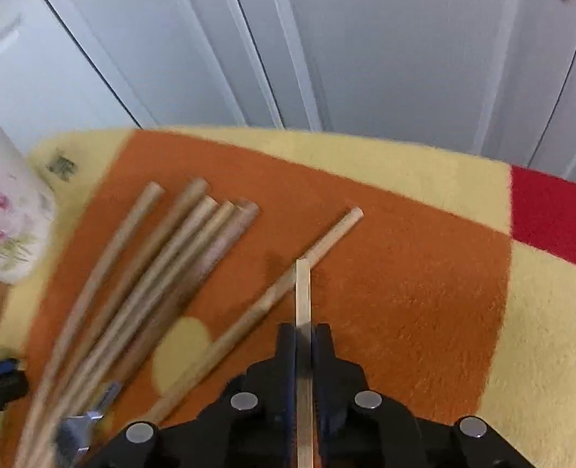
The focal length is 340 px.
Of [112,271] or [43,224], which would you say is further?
[43,224]

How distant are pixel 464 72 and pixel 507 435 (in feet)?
1.374

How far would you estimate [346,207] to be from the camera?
0.161m

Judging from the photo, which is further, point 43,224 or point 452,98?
point 452,98

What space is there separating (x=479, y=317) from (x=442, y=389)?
0.034 m

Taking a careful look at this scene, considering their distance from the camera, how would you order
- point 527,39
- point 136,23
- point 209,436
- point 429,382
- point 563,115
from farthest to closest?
point 136,23, point 563,115, point 527,39, point 429,382, point 209,436

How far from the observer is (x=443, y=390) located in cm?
11.3

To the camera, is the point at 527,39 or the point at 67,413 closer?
the point at 67,413

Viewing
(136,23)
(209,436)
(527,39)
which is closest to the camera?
(209,436)

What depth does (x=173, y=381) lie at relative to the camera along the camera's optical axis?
0.142 m

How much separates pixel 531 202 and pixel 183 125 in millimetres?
778

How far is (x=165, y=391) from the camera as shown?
0.141 meters

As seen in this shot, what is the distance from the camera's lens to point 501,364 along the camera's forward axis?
11.1 centimetres

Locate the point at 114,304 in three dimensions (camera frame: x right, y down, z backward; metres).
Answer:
(-0.095, 0.038, -0.165)

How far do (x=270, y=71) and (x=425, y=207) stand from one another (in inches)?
17.65

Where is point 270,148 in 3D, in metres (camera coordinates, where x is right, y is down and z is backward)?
(-0.010, -0.050, -0.191)

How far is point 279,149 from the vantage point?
0.189 m

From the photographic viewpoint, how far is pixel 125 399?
14.3 centimetres

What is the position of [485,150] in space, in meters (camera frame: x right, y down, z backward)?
(0.312, -0.137, -0.459)

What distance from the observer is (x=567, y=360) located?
0.330 feet

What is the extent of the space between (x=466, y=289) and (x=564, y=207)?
0.077 metres

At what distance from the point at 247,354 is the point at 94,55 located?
0.784 metres

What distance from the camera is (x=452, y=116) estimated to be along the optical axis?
1.426 ft
